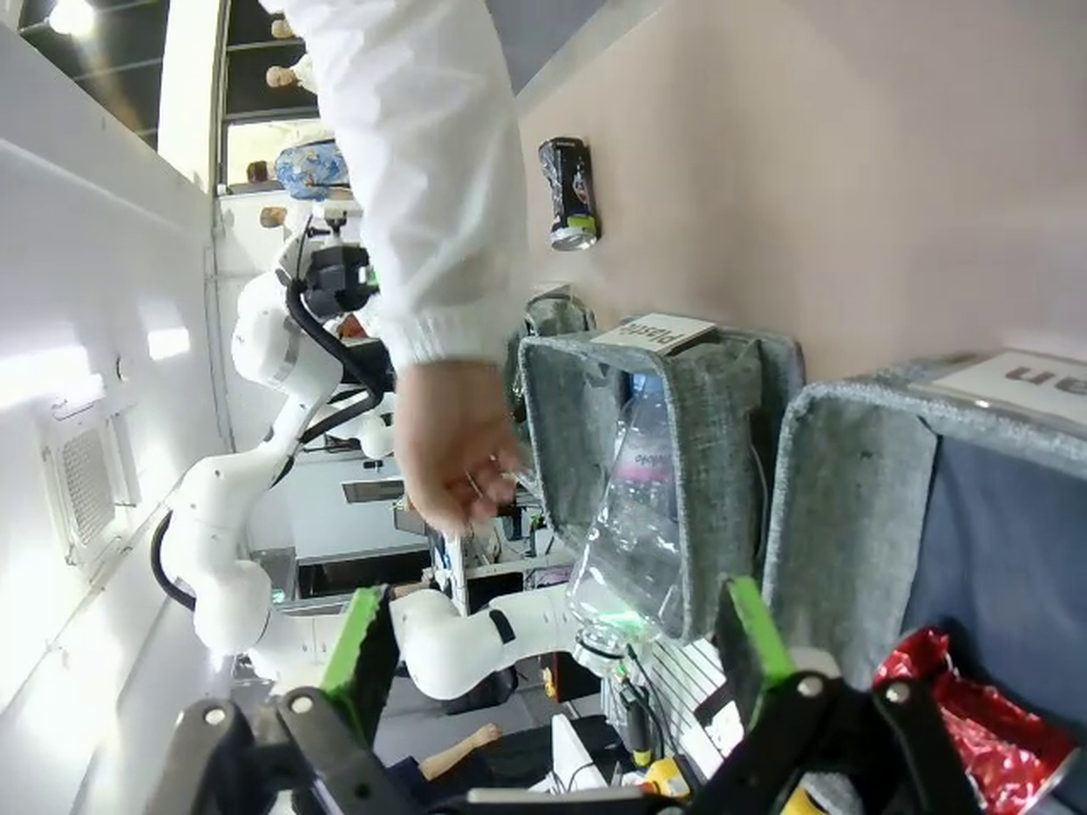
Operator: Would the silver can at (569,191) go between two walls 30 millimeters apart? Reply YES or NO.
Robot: NO
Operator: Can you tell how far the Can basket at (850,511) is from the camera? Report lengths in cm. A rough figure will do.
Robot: 32
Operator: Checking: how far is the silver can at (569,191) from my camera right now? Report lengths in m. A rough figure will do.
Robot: 0.67
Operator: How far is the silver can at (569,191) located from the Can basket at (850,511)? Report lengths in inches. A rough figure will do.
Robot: 19
